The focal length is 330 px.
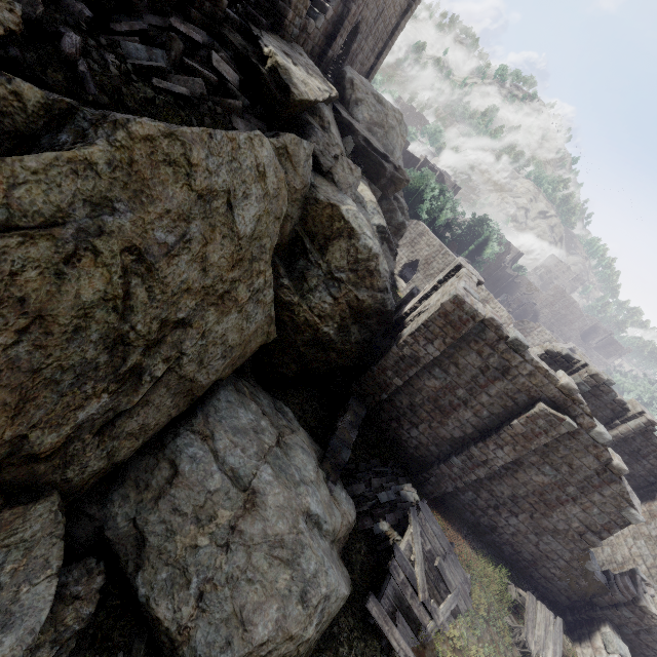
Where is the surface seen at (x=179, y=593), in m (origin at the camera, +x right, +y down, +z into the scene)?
(-2.93, 5.21, 6.45)

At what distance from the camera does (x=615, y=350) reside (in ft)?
255

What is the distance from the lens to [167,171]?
5.77m

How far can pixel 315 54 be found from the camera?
1636 centimetres

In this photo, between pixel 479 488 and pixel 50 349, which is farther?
pixel 479 488

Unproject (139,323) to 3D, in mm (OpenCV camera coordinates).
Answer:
(-3513, -86, 6094)

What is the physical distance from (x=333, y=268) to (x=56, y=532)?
31.1 feet

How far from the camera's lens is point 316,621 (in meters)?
7.20

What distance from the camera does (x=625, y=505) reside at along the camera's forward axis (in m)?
12.3

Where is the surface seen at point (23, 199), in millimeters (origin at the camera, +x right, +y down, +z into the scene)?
(-3958, -1670, 4258)

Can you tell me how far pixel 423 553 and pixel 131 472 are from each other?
940 cm

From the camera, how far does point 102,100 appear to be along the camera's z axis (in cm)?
612

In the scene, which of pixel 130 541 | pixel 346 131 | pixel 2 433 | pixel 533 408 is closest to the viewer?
pixel 2 433

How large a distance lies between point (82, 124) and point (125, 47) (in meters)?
3.85

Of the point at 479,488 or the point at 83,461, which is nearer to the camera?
the point at 83,461

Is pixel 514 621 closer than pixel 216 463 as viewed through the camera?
No

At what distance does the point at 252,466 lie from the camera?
8.42 m

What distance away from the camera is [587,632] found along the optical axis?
46.3ft

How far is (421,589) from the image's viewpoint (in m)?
10.2

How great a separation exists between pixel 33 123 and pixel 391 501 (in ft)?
44.7

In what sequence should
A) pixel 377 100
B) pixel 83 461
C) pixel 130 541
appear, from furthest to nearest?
pixel 377 100 → pixel 130 541 → pixel 83 461

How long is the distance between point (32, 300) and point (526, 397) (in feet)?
45.6

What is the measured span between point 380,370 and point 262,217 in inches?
308
